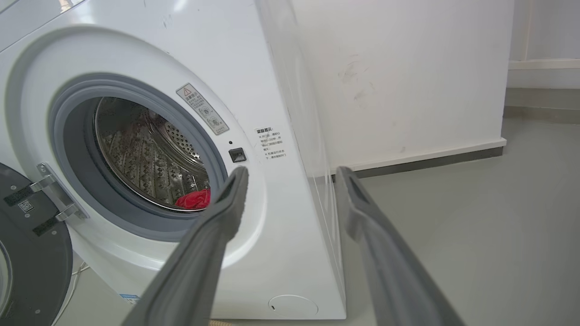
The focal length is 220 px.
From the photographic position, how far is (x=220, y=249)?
77 millimetres

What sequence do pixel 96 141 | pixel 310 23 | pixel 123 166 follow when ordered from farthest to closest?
pixel 310 23
pixel 123 166
pixel 96 141

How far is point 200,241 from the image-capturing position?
71mm

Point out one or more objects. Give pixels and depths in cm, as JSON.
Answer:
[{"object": "clothes", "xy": [195, 199], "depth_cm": 59.2}]

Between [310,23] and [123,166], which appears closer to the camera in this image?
[123,166]

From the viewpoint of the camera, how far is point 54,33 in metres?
0.280

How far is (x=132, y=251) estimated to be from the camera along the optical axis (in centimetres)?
51.9

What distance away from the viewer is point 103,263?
534 millimetres

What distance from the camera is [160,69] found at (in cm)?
30.0

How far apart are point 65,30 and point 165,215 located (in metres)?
0.401

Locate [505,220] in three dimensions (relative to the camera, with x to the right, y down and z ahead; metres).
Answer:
(0.654, 0.182, 0.644)

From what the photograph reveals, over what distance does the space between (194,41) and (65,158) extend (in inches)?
14.74

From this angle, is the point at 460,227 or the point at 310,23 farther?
the point at 310,23

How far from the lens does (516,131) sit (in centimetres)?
99.2

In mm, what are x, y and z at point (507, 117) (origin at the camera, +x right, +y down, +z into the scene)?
(1128, -223, 1103)

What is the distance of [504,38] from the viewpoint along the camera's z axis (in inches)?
27.35

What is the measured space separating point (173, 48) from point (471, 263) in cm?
80.7

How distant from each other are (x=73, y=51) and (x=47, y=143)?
0.712 ft
